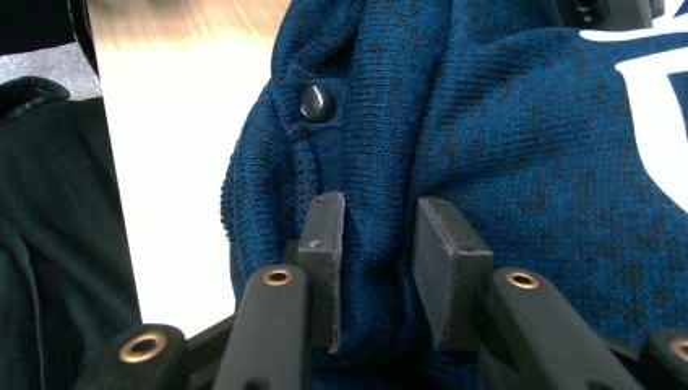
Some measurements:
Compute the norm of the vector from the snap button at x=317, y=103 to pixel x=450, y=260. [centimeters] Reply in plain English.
The actual distance between the snap button at x=317, y=103 and pixel x=450, y=260 is close to 6.4cm.
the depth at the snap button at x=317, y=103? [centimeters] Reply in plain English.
The z-distance from the camera to the snap button at x=317, y=103 is 11.0cm.
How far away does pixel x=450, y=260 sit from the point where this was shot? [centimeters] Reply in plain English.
Pixel x=450, y=260 has a depth from the camera of 7.2cm.
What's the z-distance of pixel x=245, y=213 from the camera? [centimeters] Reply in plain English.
The distance between the lens and pixel x=245, y=213 is 9.5cm.
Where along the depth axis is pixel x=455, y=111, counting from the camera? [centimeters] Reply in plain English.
The distance from the camera to pixel x=455, y=111 is 9.5cm.
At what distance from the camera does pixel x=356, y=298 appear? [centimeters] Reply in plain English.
In this image, the depth of pixel x=356, y=298 is roughly 8.9cm.
